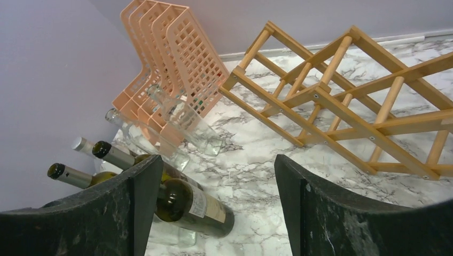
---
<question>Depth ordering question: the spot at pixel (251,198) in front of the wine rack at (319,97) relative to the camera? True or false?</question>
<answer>false</answer>
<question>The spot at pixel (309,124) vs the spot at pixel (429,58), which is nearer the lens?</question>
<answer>the spot at pixel (309,124)</answer>
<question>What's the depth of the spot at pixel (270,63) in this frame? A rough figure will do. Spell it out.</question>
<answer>fifty-four centimetres</answer>
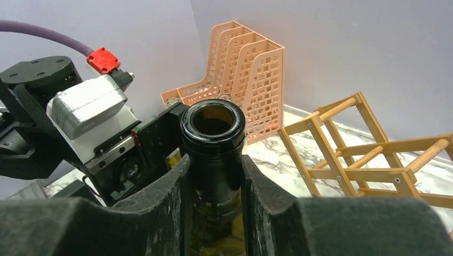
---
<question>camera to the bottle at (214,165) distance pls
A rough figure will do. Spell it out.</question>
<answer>eleven centimetres</answer>
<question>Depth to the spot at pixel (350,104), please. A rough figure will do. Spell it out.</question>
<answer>forty-three centimetres</answer>
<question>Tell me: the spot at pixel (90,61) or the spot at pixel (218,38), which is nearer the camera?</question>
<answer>the spot at pixel (90,61)</answer>
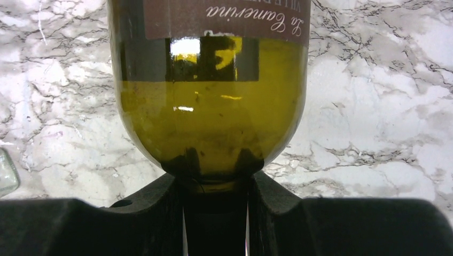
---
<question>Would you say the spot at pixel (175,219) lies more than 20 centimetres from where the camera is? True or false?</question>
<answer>false</answer>
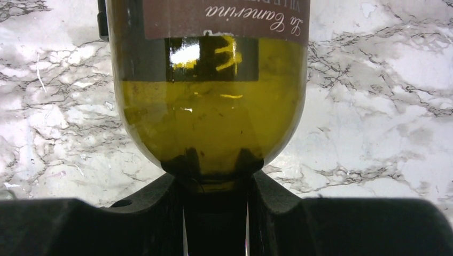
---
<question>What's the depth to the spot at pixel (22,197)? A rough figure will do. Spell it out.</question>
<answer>twenty-eight centimetres</answer>
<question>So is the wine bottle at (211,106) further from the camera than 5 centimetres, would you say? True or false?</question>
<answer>true</answer>
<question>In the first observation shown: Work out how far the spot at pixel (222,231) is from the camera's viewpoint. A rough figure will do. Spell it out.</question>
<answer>forty-eight centimetres</answer>
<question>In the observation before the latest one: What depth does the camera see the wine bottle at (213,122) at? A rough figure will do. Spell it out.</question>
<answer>eight centimetres</answer>
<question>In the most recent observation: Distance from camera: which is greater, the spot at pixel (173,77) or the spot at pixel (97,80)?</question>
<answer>the spot at pixel (97,80)</answer>
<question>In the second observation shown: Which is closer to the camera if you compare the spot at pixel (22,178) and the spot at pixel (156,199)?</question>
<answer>the spot at pixel (156,199)</answer>
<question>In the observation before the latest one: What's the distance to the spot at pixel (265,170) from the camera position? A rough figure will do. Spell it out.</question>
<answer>twenty-six centimetres</answer>
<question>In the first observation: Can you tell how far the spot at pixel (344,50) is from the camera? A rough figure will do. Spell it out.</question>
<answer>thirty-four centimetres</answer>
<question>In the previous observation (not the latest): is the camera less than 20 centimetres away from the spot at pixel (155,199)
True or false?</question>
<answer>true</answer>
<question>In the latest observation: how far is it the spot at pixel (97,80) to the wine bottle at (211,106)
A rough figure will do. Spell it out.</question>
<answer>twenty-three centimetres</answer>
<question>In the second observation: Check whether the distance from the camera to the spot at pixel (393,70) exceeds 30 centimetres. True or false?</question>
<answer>true</answer>
